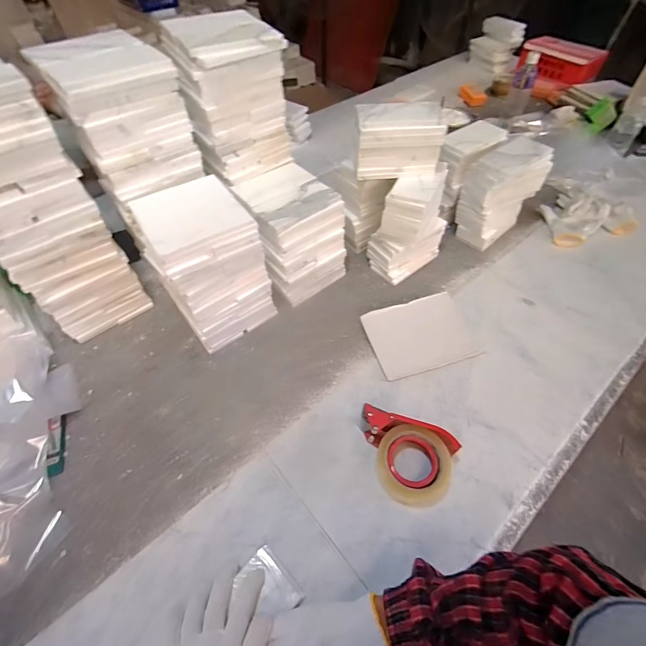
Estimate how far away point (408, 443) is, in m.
0.469
